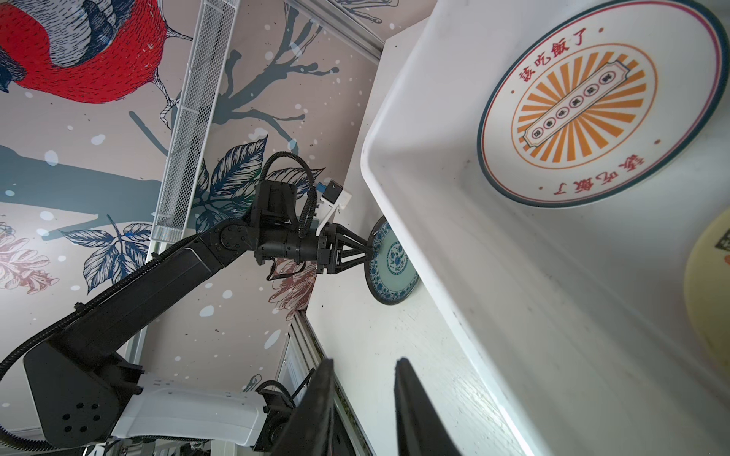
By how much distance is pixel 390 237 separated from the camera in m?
0.469

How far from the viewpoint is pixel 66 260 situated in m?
0.516

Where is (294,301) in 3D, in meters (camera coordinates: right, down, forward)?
(-0.209, 0.218, 0.776)

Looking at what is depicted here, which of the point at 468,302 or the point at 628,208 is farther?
the point at 628,208

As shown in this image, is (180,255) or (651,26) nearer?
(651,26)

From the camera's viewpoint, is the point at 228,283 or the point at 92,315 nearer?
the point at 92,315

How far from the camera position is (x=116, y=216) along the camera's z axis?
21.03 inches

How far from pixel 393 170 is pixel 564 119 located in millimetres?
176

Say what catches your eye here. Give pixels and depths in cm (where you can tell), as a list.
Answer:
- orange-sunburst plate (592,106): 23.6 cm
- cream plate (711,284)
- plastic bin (434,158): 34.6 cm

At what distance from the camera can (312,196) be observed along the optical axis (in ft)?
1.470

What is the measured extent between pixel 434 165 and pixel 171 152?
1.668 feet

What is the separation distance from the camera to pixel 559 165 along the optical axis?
0.820ft

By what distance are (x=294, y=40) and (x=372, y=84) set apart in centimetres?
22.0

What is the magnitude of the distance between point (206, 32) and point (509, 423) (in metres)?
0.673

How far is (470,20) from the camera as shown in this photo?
10.24 inches

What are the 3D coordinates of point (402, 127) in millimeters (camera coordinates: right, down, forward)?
(46, -109, 309)

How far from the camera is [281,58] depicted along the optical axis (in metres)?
0.593

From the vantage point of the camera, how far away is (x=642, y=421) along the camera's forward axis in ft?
0.550
